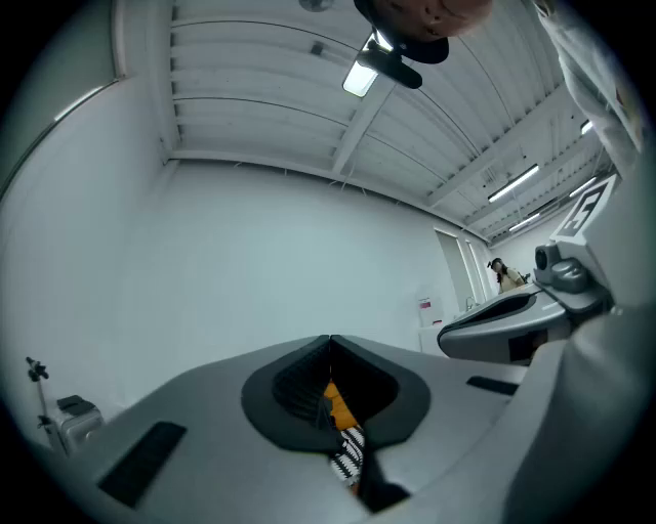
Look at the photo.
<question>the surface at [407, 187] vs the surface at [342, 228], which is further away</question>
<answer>The surface at [407, 187].</answer>
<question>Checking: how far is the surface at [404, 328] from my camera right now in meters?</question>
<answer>1.49 metres.</answer>
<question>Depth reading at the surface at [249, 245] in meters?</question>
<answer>1.20 metres.</answer>
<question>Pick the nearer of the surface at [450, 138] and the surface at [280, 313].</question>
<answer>The surface at [280, 313].</answer>
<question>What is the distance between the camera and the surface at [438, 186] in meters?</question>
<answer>2.09 metres.</answer>
